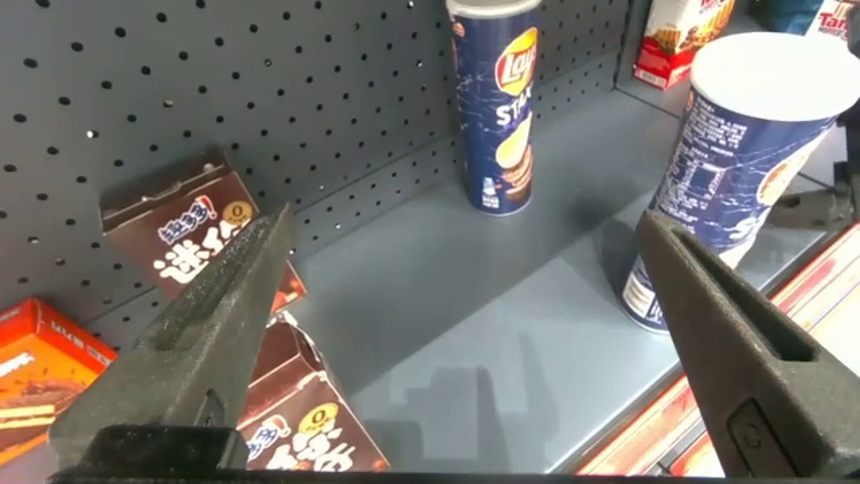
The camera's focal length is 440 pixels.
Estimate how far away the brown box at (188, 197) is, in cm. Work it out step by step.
Real size ≈ 9.2 cm
Edge pixels: (129, 257), (225, 161)
Size in the image = √((225 - 129)² + (257 - 161)²) = 136 px
Distance = focal length · real size / size in the image = 440 · 9.2 / 136 = 29.8 cm
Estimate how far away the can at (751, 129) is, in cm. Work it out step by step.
Real size ≈ 6.9 cm
Edge pixels: (692, 87), (802, 166)
Size in the image = √((802 - 692)² + (166 - 87)²) = 135 px
Distance = focal length · real size / size in the image = 440 · 6.9 / 135 = 22.5 cm
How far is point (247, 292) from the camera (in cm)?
9.9
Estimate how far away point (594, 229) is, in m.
0.428
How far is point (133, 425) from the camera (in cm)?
6.4
